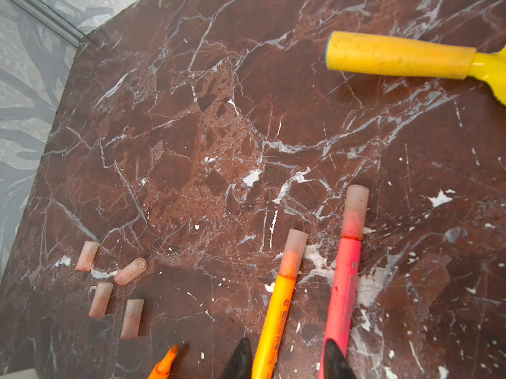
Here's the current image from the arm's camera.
Q: If the photo were cut vertically halfway between the pen cap at x=358, y=193 and the orange pen at x=279, y=304, would the pen cap at x=358, y=193 be on the left or right piece?
A: Right.
Q: With y pointing up, when moving the mouse from the orange pen at x=279, y=304 to the pen cap at x=358, y=193, is the vertical offset positive or negative?
A: Positive.
Q: To crop this photo so the orange pen at x=279, y=304 is cut out but the pen cap at x=358, y=193 stays in, which side should be trimmed: right or left?
A: Left.
